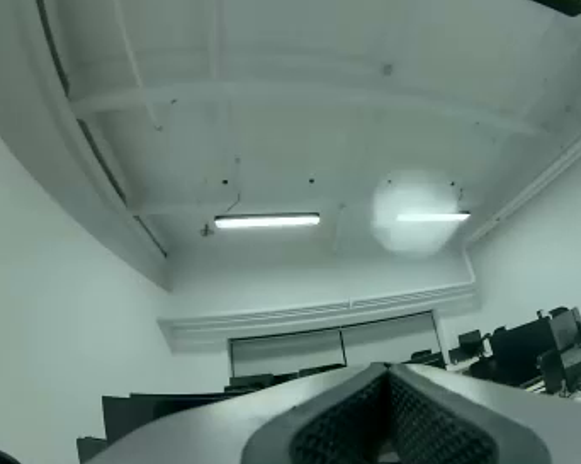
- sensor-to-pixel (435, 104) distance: 2.11 m
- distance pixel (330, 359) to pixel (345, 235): 2.12 m
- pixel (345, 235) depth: 4.42 m
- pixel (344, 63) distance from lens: 2.02 m
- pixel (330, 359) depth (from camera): 3.95 m
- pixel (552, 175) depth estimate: 2.13 m
